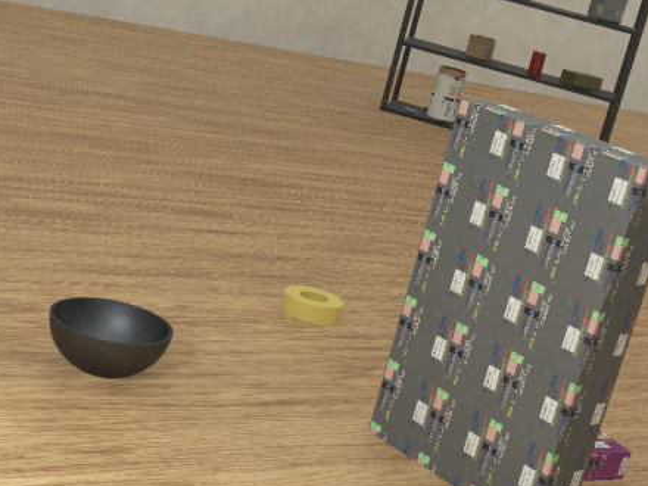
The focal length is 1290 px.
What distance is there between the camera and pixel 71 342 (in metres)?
1.074

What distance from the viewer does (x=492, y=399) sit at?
1038 millimetres

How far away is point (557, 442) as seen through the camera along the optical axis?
0.993m

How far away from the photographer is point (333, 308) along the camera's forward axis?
1.395 metres

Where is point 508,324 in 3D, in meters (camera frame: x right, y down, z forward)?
(0.148, 0.065, 1.027)

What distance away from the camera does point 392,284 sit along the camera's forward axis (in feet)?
5.290

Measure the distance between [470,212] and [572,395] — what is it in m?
0.174

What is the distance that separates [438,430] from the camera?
1.080 metres

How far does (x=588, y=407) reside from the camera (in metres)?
1.004

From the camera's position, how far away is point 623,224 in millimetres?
951

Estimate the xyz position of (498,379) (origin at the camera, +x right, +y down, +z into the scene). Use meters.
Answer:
(0.141, 0.110, 1.034)

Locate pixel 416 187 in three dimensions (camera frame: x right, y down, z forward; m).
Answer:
(0.161, -0.096, 2.246)

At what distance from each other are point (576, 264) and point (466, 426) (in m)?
0.173

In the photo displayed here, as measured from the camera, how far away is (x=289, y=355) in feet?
4.179

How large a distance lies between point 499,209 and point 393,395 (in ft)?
0.645
